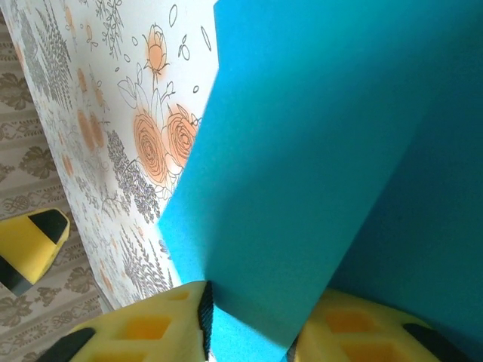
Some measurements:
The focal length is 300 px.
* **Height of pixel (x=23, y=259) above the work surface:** 0.08 meters.
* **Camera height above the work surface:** 0.06 meters.
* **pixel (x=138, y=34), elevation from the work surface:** 0.00 meters.
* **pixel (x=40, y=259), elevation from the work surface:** 0.07 meters.
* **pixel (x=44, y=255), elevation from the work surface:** 0.06 meters.
